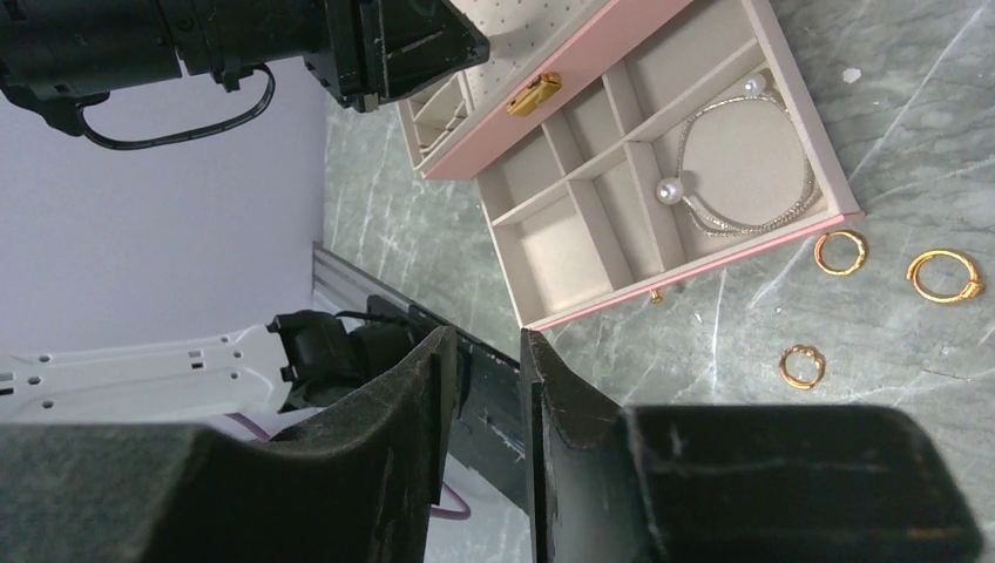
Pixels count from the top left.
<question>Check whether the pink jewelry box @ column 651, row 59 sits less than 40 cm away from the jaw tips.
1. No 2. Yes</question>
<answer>2</answer>
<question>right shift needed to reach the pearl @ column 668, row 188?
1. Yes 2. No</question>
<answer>1</answer>
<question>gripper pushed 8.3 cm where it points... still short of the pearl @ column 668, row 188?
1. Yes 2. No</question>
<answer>1</answer>
